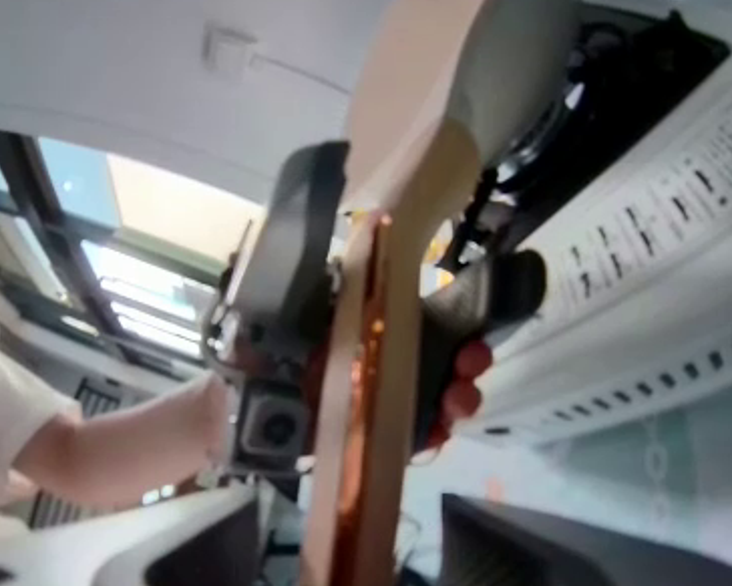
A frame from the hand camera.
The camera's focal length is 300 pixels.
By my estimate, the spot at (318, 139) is 0.69 m from the camera.
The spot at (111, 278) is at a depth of 1.82 m.
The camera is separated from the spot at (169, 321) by 2.15 m.
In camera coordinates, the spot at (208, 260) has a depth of 1.57 m.
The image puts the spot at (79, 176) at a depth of 1.17 m.
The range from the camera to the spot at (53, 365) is 3.44 m.
